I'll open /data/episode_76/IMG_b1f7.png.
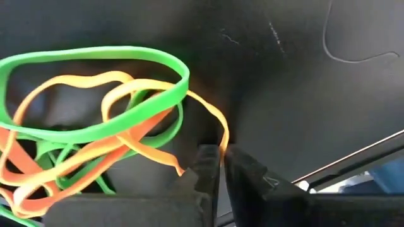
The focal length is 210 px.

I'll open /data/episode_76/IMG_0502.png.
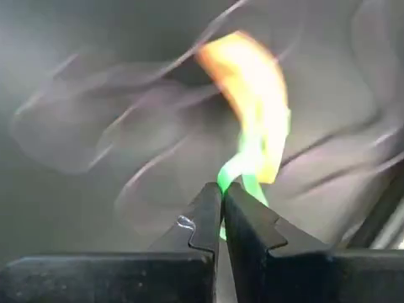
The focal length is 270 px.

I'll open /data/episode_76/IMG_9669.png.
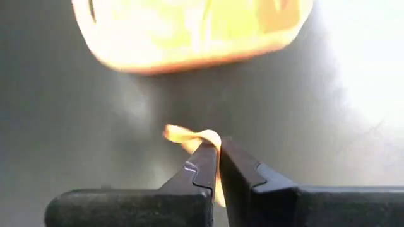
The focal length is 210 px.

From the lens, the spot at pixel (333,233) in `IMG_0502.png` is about eight inches away.
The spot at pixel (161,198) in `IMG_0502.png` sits seven inches from the camera.
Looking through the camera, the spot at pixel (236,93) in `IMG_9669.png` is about eight inches away.
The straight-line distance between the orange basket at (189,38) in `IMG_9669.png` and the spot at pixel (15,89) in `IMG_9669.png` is six inches.
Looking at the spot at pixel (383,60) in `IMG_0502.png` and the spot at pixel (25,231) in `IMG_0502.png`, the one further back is the spot at pixel (25,231) in `IMG_0502.png`.
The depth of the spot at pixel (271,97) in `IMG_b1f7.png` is three inches.
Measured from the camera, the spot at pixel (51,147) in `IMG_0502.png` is six inches away.
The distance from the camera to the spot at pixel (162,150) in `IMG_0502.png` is six inches.
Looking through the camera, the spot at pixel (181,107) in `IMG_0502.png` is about six inches away.
